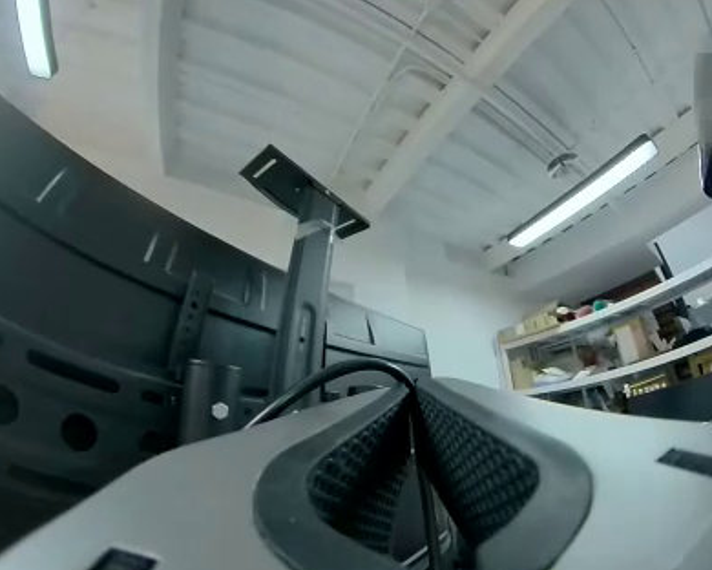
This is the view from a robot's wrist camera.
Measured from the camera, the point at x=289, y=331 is 36.5cm away.
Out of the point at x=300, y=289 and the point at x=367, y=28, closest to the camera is the point at x=300, y=289.
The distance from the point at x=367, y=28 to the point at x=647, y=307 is 278.6cm.
